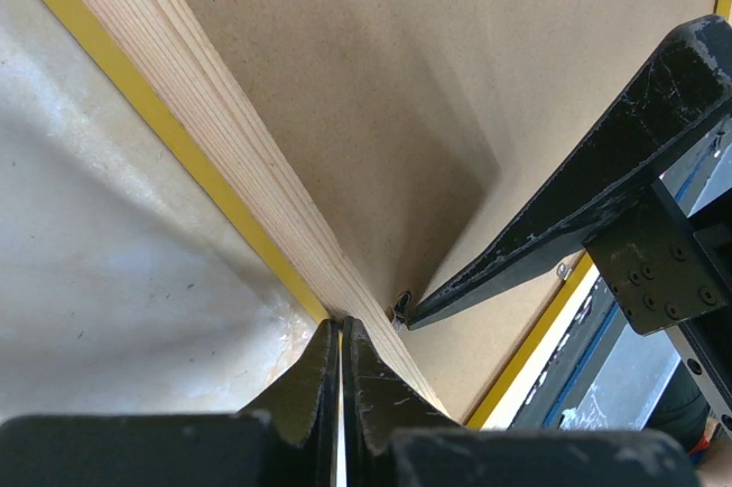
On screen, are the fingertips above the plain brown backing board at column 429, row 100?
no

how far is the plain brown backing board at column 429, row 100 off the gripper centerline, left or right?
right 1.1 in

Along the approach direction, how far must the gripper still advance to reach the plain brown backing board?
roughly 2.5 in

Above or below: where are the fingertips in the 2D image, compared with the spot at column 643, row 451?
above

